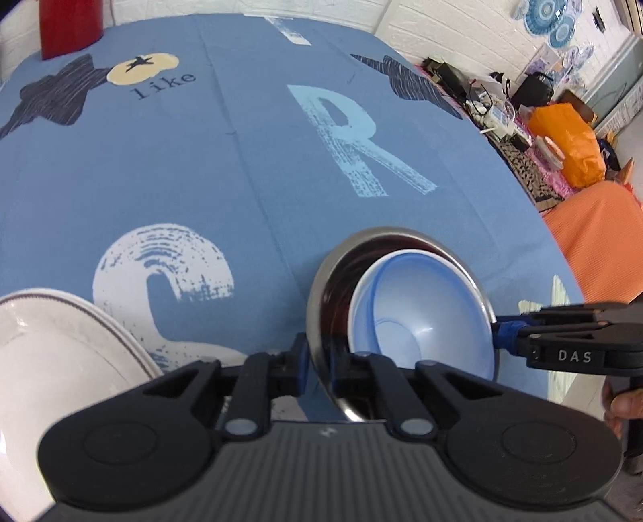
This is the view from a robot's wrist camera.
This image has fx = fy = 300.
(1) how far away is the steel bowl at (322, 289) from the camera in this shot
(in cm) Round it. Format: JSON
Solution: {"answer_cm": 16}
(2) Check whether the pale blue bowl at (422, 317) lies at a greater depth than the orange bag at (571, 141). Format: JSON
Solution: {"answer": false}
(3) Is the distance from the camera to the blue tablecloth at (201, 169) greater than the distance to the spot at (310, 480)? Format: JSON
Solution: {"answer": true}
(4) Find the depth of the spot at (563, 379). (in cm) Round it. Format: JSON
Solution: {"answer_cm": 27}
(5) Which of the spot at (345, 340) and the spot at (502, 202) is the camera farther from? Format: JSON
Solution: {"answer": "spot at (502, 202)"}
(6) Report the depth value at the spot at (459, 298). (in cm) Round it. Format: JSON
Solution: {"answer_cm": 19}
